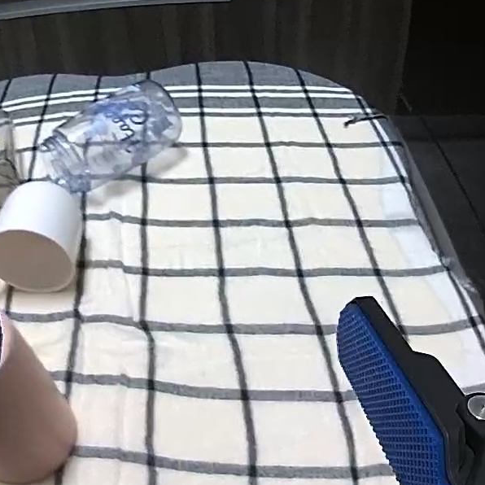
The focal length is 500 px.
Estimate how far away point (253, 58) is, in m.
1.119
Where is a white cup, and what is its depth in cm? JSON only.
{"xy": [32, 248], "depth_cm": 34.3}
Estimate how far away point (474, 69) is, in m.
0.723
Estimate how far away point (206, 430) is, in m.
0.275
